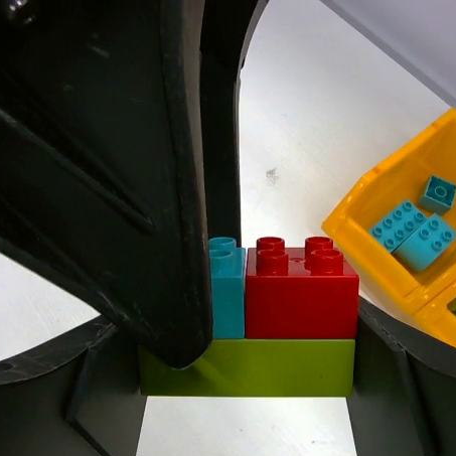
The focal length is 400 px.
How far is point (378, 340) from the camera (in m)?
0.094
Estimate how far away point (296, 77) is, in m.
0.511
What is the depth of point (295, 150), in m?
0.464
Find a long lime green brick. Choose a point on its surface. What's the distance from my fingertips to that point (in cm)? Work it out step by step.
Where the fingertips would meet: at (245, 295), depth ≈ 14.9 cm
Long lime green brick: at (236, 366), depth ≈ 11.6 cm
Forward = object depth − fingertip depth = 11.6 − 14.9 = -3.3 cm
Right of the fingertips ≈ -0.3 cm
Down from the fingertips ≈ 1.6 cm
Total distance = √(forward² + right² + down²) = √((-3.3)² + (-0.3)² + 1.6²) = 3.7 cm
